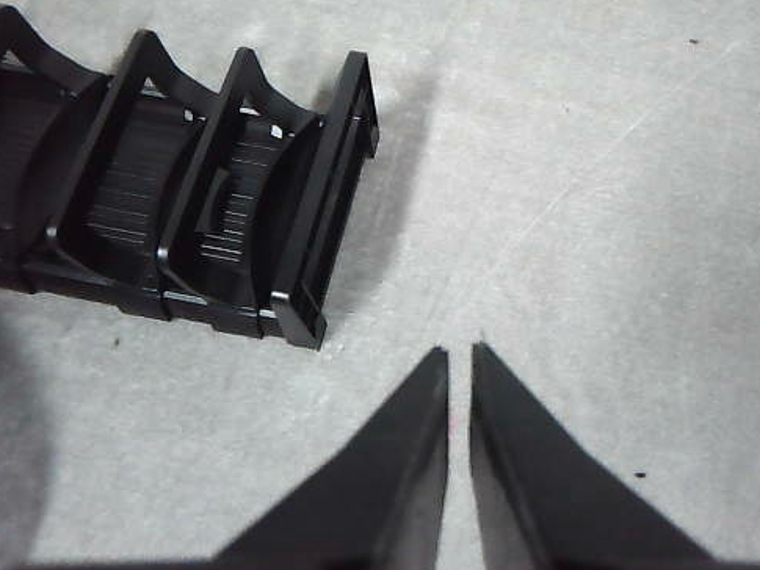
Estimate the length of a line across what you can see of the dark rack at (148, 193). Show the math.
Physical span: about 12.3 cm
Edges: (131, 312), (165, 51)
Span in the image = sqrt((165 - 131)^2 + (312 - 51)^2) = 263 px
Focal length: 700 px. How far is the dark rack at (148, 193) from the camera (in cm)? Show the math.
Distance = focal length * physical span / span in the image = 700 * 12.3 / 263 = 32.7 cm
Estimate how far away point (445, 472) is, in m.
0.111
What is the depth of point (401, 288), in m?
0.354
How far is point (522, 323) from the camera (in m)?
0.348
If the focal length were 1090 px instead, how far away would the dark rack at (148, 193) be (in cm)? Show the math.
Distance = focal length * physical span / span in the image = 1090 * 12.3 / 263 = 51.0 cm
